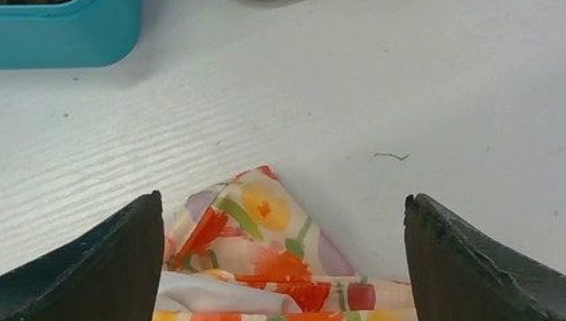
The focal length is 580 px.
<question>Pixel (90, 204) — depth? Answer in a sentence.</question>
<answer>From the viewpoint of this photo, pixel (90, 204) is 0.295 metres away.</answer>
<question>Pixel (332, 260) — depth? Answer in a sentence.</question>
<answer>From the viewpoint of this photo, pixel (332, 260) is 0.272 metres away.</answer>
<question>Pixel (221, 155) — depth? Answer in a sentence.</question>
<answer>From the viewpoint of this photo, pixel (221, 155) is 0.299 metres away.</answer>
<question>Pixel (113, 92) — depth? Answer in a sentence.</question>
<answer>From the viewpoint of this photo, pixel (113, 92) is 0.310 metres away.</answer>
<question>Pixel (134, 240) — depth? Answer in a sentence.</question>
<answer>From the viewpoint of this photo, pixel (134, 240) is 0.121 metres away.</answer>
